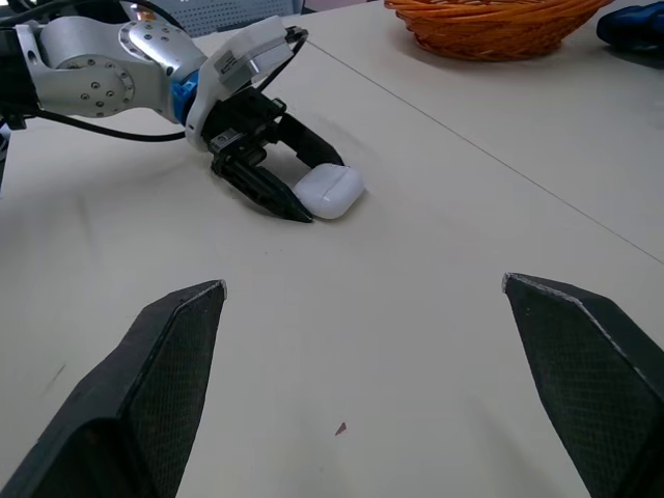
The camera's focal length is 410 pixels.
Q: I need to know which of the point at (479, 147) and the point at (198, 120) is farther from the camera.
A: the point at (479, 147)
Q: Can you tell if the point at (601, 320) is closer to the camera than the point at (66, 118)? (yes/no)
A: yes
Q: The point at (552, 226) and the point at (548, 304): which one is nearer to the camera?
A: the point at (548, 304)
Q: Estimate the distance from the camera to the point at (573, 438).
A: 7.5cm
